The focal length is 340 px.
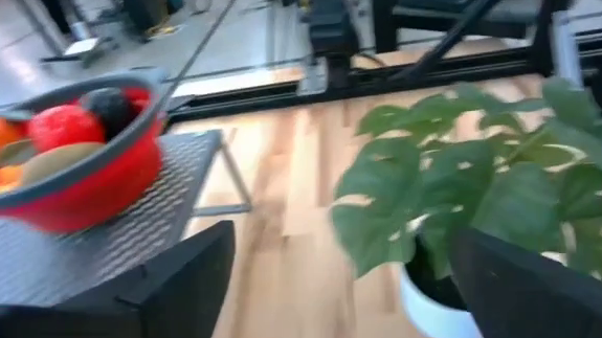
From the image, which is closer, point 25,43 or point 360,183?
point 360,183

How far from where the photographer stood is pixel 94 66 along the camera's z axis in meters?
3.580

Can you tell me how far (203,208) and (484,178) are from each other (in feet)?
1.367

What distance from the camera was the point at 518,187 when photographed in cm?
17.0

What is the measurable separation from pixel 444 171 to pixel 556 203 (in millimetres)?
57

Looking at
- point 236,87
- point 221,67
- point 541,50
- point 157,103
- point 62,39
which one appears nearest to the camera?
point 157,103

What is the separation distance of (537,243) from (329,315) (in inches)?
9.37

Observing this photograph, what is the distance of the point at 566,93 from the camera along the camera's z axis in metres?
0.197

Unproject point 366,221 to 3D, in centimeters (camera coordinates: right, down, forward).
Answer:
(4.2, 3.3, 21.4)

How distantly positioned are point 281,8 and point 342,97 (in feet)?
11.837

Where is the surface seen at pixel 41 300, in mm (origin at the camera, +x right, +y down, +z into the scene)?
(-204, 104, 267)

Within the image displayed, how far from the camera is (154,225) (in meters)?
0.308

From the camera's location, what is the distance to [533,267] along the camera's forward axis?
71mm

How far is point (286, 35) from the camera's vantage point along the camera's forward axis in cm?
326.2

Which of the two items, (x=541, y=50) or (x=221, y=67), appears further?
(x=221, y=67)

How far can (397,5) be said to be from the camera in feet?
2.658

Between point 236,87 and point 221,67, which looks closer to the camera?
point 236,87

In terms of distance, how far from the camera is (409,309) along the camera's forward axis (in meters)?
0.321

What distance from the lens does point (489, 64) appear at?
0.647m

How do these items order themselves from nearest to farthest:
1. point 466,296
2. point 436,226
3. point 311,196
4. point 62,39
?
1. point 466,296
2. point 436,226
3. point 311,196
4. point 62,39

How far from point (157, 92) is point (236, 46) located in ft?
10.465

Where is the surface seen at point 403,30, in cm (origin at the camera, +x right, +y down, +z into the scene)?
(26.2, -35.2, 86.2)

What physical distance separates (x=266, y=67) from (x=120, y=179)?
8.773ft
